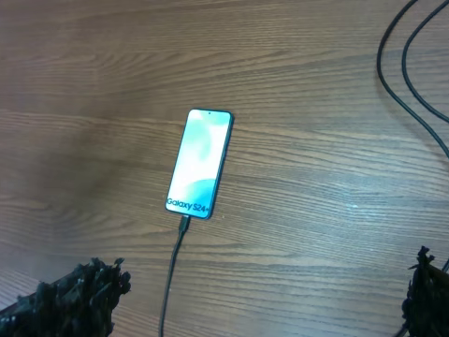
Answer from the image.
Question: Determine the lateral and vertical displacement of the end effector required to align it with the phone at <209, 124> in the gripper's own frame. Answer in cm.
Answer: Shift 8.6cm to the left and 5.9cm down.

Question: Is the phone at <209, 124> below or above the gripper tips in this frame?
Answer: The phone at <209, 124> appears above the gripper tips in the frame.

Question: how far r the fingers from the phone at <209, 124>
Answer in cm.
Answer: Around 37.6cm to the phone at <209, 124>.

